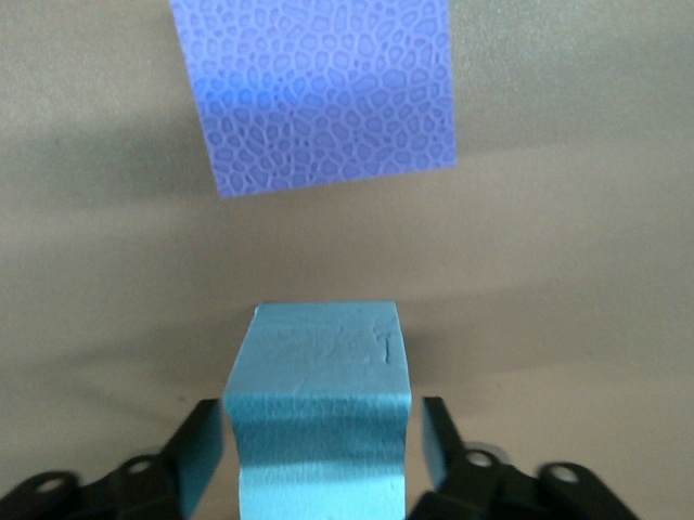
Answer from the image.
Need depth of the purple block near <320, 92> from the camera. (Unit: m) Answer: Estimated at 0.098 m.
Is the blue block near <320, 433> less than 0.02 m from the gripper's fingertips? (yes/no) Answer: no
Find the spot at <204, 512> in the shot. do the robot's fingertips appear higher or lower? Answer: The robot's fingertips are higher in the shot.
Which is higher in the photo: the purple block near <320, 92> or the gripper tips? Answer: In the photo, the purple block near <320, 92> appears higher than the gripper tips.
